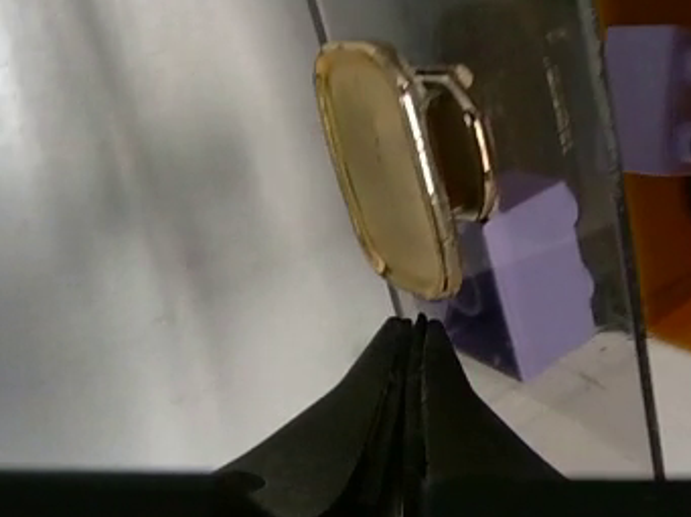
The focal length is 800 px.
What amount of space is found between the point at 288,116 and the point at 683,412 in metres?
0.237

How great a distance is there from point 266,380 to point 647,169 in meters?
0.133

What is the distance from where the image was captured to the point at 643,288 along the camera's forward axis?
0.650 feet

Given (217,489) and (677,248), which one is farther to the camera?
(677,248)

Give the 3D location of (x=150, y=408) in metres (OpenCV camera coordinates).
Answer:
(-0.054, 0.042, 0.234)

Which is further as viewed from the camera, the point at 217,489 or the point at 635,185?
the point at 635,185

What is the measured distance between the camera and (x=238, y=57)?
22.5 cm

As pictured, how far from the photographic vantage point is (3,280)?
20.8cm

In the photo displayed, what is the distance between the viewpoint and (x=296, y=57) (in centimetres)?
23.3

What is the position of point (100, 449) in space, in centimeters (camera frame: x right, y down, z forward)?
(-6.7, 5.3, 22.9)

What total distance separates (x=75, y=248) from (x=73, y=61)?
0.047 meters

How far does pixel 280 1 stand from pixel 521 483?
21.2 centimetres

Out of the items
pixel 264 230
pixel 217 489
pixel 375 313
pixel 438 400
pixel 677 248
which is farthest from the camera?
pixel 375 313

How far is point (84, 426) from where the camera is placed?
226 millimetres

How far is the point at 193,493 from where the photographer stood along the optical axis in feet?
0.114

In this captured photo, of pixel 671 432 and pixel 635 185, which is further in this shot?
pixel 671 432

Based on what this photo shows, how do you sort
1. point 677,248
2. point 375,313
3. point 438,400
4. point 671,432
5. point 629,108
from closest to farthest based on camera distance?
point 438,400 < point 629,108 < point 677,248 < point 375,313 < point 671,432

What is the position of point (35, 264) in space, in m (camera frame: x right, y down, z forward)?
(-0.077, 0.001, 0.211)

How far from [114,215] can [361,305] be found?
0.083m

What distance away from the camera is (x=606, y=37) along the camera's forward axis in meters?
0.176

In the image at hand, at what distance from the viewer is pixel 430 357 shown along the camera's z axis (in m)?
0.120

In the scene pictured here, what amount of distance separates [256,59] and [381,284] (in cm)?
8.3

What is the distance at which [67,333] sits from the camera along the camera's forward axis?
219 millimetres
